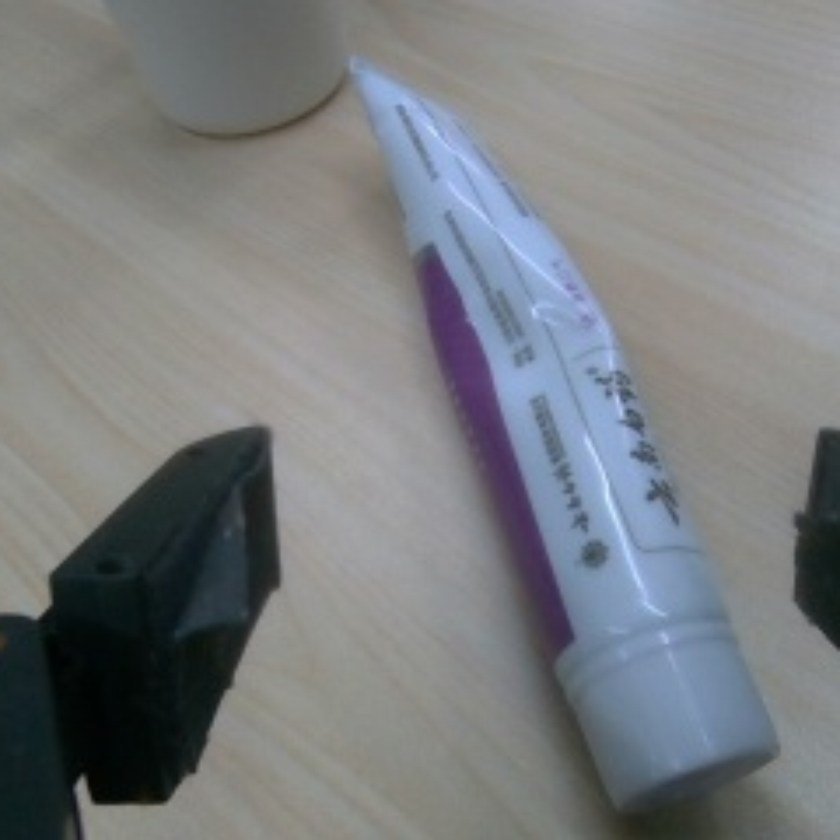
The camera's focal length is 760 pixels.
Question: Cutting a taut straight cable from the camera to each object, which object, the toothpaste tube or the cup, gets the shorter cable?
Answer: the toothpaste tube

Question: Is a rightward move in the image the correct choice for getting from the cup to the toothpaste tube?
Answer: yes

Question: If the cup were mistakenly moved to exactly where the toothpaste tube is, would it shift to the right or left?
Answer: right

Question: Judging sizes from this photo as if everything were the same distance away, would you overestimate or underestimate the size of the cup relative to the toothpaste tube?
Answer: underestimate

